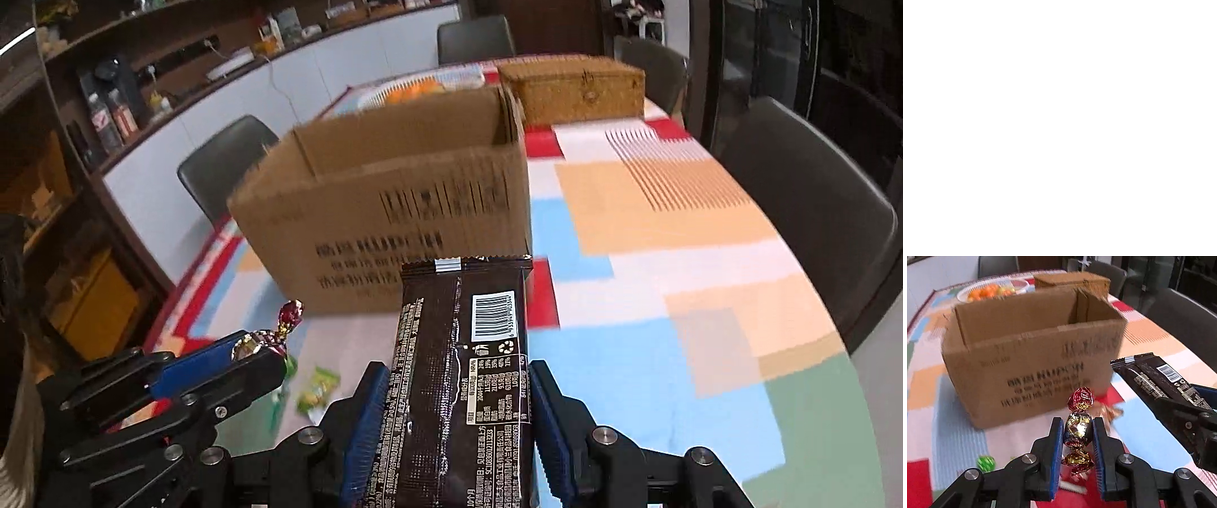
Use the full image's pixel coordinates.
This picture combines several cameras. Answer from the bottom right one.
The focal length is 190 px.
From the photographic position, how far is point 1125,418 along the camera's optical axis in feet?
0.979

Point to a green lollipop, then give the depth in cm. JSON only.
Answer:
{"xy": [986, 463], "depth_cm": 21.7}

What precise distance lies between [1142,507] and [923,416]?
0.369m

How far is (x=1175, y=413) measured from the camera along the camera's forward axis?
11.9cm

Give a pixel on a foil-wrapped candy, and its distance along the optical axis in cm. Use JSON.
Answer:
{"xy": [1078, 427], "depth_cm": 11.0}

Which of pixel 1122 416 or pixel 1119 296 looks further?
pixel 1119 296

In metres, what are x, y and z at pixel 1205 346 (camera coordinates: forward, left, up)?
(0.484, -0.466, 0.112)

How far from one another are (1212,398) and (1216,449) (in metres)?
0.086

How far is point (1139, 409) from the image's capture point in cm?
31.2

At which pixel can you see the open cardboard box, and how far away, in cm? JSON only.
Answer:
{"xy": [1033, 362], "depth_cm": 21.8}

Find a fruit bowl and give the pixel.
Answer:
(992, 290)

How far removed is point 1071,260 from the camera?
2.030 metres

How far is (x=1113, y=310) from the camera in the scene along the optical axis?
0.824 feet

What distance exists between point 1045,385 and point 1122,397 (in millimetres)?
154

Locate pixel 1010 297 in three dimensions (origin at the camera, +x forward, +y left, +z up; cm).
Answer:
(28.7, 8.9, 13.9)

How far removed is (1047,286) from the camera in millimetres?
558

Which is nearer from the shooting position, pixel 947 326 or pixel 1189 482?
pixel 1189 482

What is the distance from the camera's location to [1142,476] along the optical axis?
2.44 inches

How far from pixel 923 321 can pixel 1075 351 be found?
2.225ft

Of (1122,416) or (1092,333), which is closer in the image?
(1092,333)

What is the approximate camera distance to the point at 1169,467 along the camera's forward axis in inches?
9.05
